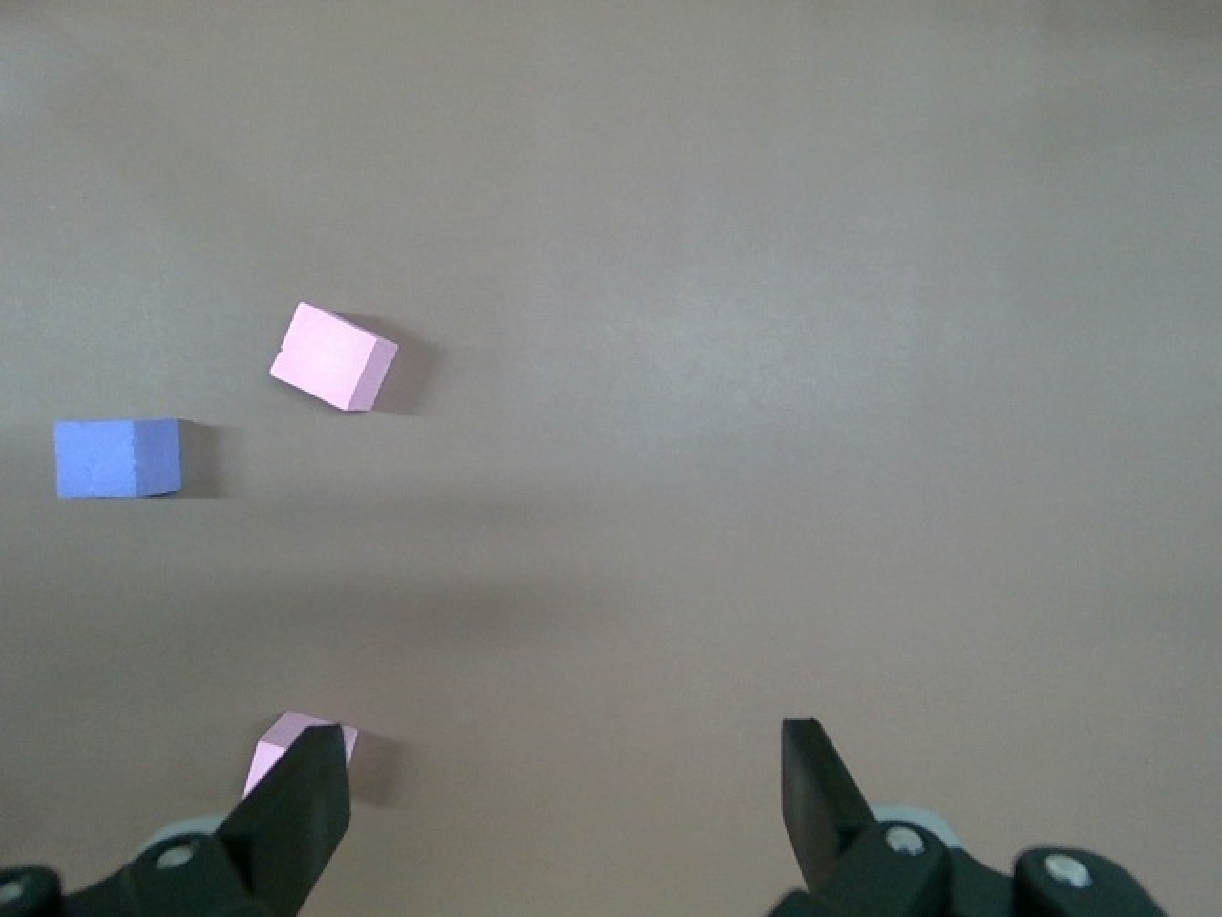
- Suppose something hits the light blue block at (104,457) on the side opposite the pink block at (337,362). Does the light blue block at (104,457) move left or right in the image?
- Right
- A mislabeled point sits on the pink block at (337,362) although it was supposed to mark the light blue block at (104,457). Is the mistake an offset to the right or left?
- Right
